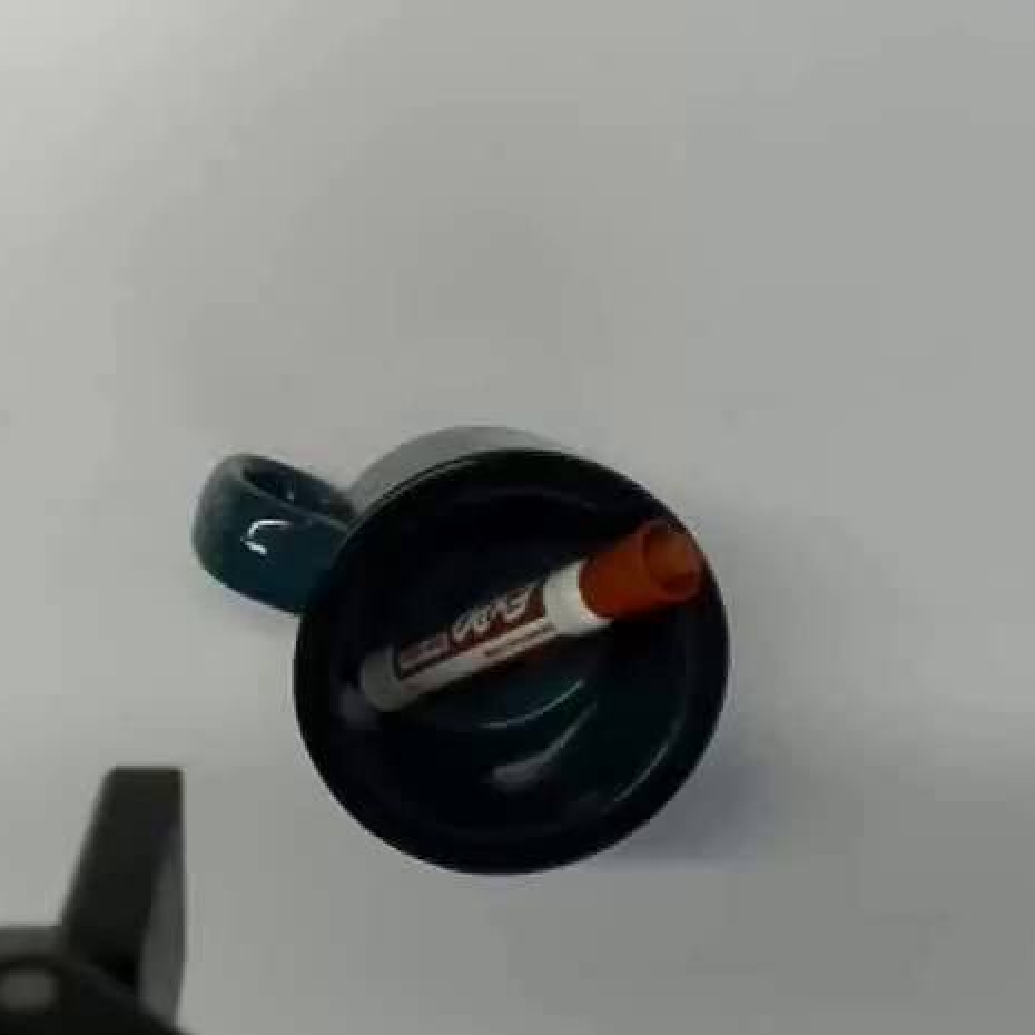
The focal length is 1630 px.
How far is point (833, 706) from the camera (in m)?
0.483
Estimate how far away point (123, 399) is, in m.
0.462
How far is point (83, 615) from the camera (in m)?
0.477
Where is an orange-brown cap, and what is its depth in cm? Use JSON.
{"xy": [644, 570], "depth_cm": 36.1}
